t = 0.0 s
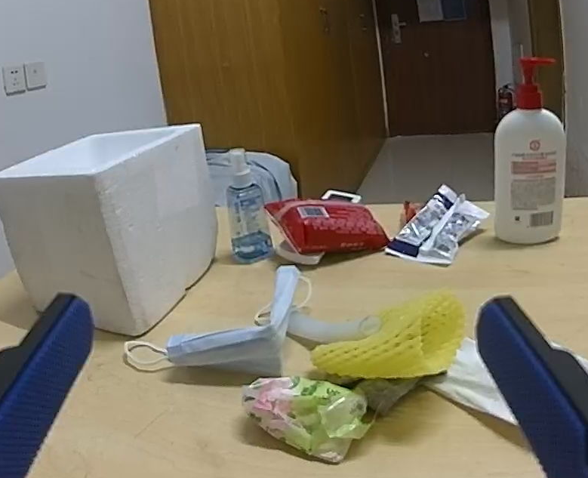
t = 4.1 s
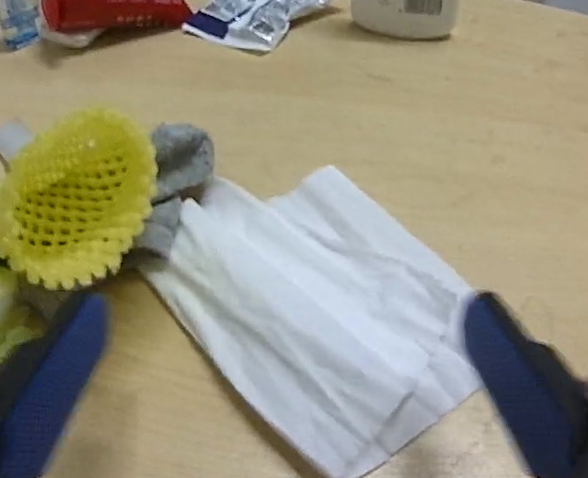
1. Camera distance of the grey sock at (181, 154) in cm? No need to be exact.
19 centimeters
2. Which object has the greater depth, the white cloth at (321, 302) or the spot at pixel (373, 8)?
The spot at pixel (373, 8)
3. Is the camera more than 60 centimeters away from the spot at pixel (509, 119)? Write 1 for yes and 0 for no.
0
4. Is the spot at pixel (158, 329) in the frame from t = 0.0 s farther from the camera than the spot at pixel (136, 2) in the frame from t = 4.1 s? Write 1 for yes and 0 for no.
1
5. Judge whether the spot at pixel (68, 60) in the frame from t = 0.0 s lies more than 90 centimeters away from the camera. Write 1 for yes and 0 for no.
1
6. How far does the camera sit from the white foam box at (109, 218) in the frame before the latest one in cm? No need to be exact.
36 centimeters
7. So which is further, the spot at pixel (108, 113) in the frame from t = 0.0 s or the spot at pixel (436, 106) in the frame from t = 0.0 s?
The spot at pixel (436, 106) in the frame from t = 0.0 s
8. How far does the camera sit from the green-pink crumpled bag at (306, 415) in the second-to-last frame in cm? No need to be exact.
28 centimeters
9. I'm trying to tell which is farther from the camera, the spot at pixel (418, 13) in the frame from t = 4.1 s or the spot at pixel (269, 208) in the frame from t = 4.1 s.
The spot at pixel (418, 13) in the frame from t = 4.1 s
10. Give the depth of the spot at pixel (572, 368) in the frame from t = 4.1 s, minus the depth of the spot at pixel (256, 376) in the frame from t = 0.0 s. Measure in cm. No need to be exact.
-20 centimeters
